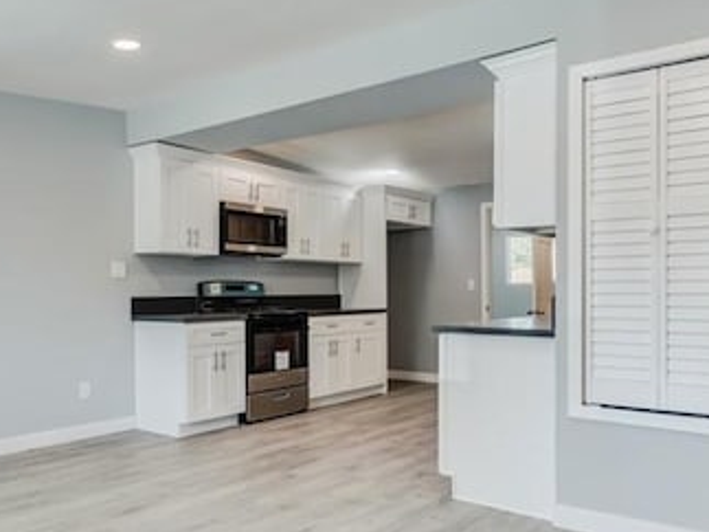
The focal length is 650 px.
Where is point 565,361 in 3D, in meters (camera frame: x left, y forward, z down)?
(-0.97, 2.97, 0.44)

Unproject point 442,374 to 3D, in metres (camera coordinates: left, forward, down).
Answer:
(-0.48, 3.54, 0.60)

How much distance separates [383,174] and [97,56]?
3.79m

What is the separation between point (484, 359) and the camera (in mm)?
3350

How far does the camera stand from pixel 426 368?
27.1ft

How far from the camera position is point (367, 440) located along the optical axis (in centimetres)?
482

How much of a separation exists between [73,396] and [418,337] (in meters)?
4.58

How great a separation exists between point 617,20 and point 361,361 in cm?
449

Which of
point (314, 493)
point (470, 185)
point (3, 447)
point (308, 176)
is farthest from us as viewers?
point (470, 185)

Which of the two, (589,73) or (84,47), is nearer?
(589,73)

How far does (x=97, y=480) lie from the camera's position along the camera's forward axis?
3842 millimetres

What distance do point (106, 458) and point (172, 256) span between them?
1.87 meters

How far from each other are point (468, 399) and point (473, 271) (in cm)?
485

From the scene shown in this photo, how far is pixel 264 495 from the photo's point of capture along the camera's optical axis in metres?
3.51

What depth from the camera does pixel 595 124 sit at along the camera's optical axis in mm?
2920

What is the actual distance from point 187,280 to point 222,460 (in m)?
2.01

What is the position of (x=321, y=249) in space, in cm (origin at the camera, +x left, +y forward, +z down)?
(34, 681, -17)

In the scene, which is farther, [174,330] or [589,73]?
[174,330]

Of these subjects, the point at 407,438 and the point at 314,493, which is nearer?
the point at 314,493

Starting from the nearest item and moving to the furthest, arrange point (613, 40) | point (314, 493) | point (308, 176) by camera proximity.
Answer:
point (613, 40)
point (314, 493)
point (308, 176)

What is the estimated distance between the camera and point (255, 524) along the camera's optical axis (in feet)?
10.1

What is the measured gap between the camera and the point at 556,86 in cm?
303

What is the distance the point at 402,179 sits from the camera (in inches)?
298
